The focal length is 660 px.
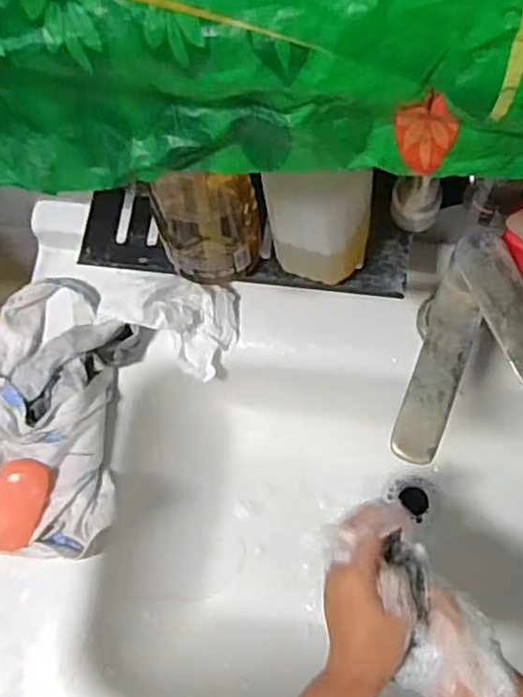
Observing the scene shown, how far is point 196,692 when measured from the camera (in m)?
0.580

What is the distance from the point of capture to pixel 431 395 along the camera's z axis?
1.546ft

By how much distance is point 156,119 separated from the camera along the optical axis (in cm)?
26.0

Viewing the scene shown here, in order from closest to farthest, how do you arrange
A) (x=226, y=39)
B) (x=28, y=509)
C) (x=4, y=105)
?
(x=226, y=39) < (x=4, y=105) < (x=28, y=509)

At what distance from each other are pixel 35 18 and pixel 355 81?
0.320ft

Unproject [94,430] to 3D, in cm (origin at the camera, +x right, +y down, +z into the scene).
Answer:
(-14.1, 7.6, 60.1)

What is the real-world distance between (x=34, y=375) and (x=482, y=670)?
431 mm

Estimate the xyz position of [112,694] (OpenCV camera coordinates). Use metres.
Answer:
(-0.121, 0.294, 0.556)

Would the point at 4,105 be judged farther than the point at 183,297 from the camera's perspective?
No

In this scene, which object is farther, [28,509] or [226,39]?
[28,509]

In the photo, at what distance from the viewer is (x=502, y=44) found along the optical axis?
0.201m

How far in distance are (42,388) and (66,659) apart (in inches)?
9.09

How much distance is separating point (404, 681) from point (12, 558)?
342mm

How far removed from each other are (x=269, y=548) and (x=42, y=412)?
283mm

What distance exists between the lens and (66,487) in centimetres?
59.4

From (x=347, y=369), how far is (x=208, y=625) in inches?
11.76

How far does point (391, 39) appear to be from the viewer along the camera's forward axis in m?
0.204

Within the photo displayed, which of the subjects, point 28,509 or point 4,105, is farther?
point 28,509

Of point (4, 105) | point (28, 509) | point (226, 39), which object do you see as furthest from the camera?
point (28, 509)

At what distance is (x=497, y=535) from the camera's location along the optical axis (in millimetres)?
695

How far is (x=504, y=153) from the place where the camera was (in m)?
0.255

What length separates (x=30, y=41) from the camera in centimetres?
21.9

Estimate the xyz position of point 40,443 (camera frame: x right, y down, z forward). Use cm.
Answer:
(-18.4, 8.5, 59.2)
